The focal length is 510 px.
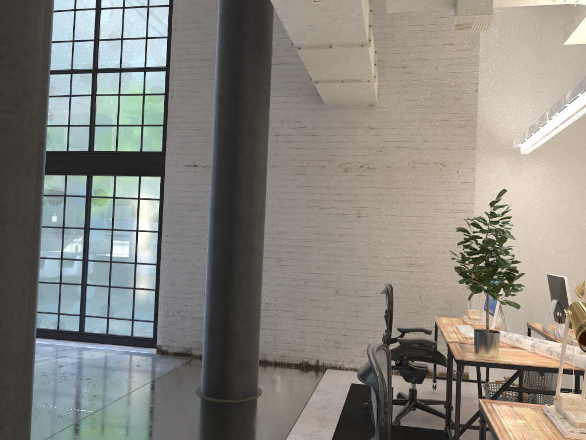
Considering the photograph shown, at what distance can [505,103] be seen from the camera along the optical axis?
17.9 ft

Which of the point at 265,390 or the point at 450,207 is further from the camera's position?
the point at 450,207

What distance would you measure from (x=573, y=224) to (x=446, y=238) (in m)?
1.28

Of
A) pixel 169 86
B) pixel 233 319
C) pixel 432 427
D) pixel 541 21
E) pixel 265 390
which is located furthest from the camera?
pixel 169 86

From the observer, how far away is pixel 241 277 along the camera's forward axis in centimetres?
453

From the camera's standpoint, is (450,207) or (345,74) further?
(450,207)

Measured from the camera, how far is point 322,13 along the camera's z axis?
3495 millimetres

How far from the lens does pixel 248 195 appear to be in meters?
4.56

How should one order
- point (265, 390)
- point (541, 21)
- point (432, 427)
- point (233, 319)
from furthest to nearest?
point (541, 21)
point (265, 390)
point (233, 319)
point (432, 427)

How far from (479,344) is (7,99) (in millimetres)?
2902

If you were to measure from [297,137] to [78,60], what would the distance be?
3.36 metres

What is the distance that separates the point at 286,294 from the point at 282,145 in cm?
172

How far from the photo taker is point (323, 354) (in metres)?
5.75

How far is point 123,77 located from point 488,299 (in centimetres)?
551

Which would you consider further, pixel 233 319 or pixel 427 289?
pixel 427 289

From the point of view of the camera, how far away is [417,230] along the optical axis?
558 cm

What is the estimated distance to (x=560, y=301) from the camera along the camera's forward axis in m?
4.16

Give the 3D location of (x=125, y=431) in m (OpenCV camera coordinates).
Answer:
(-1.22, 1.48, 3.69)

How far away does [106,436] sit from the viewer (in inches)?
141

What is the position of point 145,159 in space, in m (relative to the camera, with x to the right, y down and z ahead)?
(-1.91, -0.88, 6.57)

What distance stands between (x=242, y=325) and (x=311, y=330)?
1.44 metres

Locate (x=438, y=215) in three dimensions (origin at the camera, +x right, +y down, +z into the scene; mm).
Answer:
(1590, -132, 5541)

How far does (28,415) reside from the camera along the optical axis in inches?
70.6
